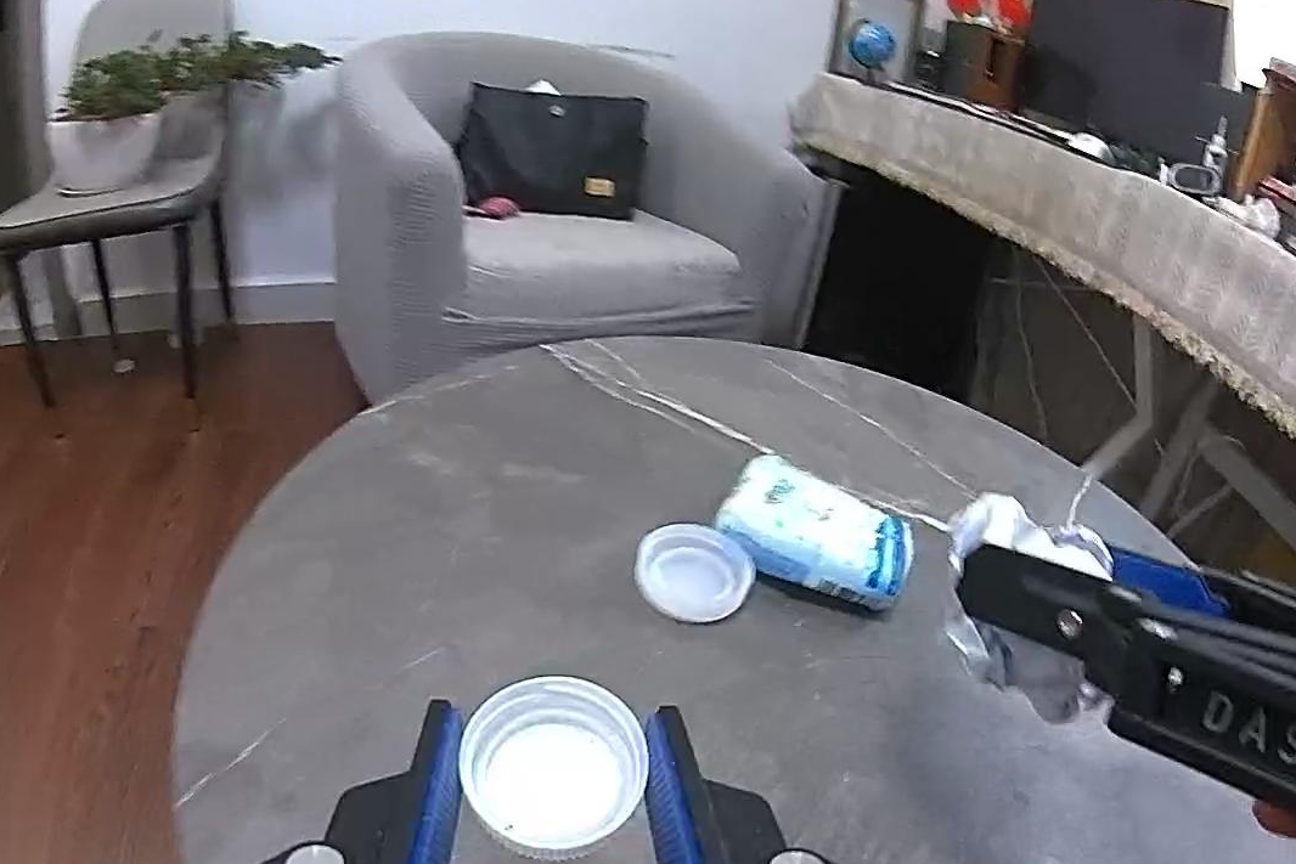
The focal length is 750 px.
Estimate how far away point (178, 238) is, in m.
1.06
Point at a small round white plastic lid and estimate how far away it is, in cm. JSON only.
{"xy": [554, 783], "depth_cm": 12.0}
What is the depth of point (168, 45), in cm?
108.4
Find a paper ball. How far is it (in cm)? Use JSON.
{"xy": [1029, 672], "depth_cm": 14.4}
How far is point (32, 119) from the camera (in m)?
1.18
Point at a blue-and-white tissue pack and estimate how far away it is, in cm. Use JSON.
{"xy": [815, 549], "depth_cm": 25.4}
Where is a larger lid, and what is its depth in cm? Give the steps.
Position in the image: (696, 571)
Edge pixels: (635, 551), (748, 596)
Apparent size = √((748 − 635)² + (596 − 551)²) = 122 px
Physical size ≈ 4.3 cm
Distance from the camera = focal length × physical size ÷ apparent size = 750 × 4.3 ÷ 122 = 26.4 cm
